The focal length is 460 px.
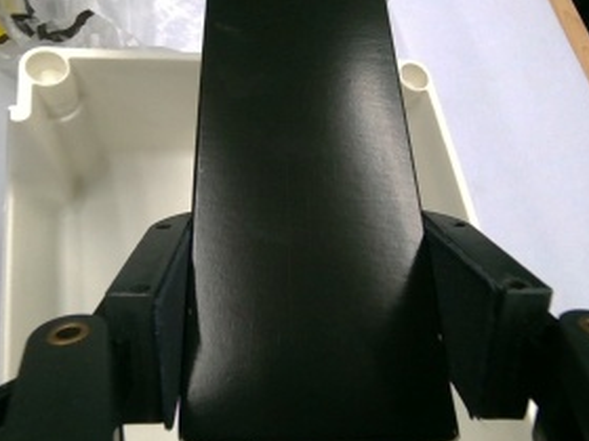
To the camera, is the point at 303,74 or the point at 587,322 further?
the point at 303,74

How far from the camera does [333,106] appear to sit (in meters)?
0.104

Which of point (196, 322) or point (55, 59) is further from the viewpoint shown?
point (55, 59)

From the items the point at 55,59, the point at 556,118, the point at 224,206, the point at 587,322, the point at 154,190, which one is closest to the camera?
the point at 587,322

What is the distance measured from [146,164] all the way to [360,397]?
213 millimetres

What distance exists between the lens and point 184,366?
0.264 ft

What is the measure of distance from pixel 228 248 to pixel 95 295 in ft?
0.558

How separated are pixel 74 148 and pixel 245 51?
14.4 centimetres

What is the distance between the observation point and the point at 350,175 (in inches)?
3.77

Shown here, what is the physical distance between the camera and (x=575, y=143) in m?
0.379

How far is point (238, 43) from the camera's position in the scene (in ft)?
0.370

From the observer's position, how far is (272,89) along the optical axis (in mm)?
105

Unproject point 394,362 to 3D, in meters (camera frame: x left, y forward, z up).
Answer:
(-0.018, 0.083, -0.025)

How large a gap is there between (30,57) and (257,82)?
0.126 meters

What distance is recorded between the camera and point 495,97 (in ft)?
1.207

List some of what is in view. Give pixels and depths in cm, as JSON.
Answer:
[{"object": "tray", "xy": [97, 173], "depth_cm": 24.9}, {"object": "box", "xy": [297, 173], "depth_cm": 9.5}]

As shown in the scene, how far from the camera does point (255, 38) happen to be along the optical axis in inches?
4.49

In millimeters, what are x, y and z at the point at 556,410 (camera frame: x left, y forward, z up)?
(-37, 67, -27)
